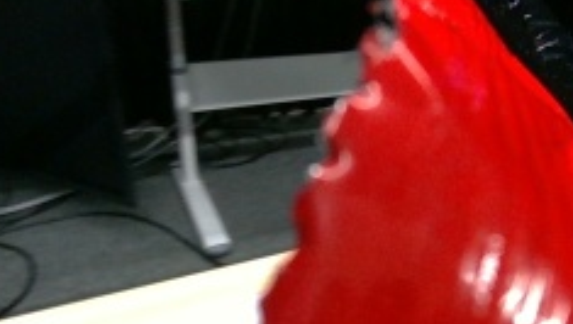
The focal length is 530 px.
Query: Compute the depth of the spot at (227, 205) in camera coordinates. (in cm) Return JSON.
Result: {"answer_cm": 168.6}
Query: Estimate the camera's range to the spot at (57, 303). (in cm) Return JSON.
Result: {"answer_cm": 133.6}
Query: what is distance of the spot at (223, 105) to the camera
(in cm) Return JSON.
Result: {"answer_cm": 171.3}
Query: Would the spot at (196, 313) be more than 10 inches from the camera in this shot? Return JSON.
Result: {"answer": true}
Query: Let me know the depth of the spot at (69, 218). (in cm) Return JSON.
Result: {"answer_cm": 162.2}
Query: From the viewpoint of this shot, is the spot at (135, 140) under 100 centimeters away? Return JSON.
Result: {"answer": false}
